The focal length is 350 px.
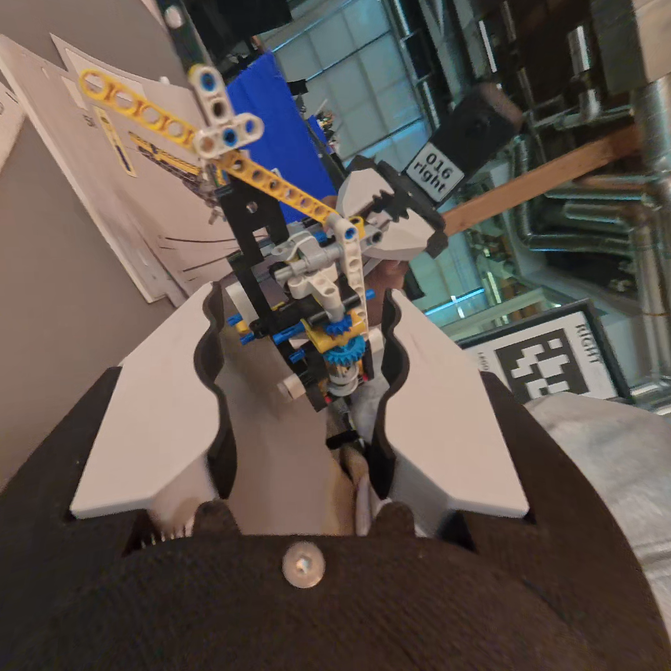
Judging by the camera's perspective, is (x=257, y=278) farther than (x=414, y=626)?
Yes

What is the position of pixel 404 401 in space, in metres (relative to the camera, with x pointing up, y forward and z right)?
(-0.015, 0.084, 0.016)

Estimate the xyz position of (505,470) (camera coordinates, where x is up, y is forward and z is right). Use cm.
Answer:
(-2.5, 7.1, 3.2)

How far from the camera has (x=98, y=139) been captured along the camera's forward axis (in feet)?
0.583

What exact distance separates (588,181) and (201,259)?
3.357m

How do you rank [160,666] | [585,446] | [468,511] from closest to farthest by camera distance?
[160,666], [468,511], [585,446]

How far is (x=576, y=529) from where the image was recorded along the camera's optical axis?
2.47 inches

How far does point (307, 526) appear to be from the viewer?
238 millimetres

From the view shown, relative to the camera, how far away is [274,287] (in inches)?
6.06

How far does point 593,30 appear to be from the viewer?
239.9 centimetres

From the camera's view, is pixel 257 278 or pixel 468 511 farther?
pixel 257 278

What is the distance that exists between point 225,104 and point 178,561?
113 millimetres

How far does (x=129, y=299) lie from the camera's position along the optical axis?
0.156 metres

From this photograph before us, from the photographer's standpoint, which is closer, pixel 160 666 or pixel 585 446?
pixel 160 666

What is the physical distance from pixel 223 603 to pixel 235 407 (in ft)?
0.554

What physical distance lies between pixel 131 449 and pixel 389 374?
0.072 metres

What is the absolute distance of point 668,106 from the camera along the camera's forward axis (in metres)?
2.176

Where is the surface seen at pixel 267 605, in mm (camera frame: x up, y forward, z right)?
(-35, 47, -9)

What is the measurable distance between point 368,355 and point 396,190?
14.7 centimetres

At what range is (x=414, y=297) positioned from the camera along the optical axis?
2725mm

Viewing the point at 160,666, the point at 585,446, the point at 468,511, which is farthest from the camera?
the point at 585,446

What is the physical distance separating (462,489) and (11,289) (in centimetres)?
13.9

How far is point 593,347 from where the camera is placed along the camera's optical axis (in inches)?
32.25
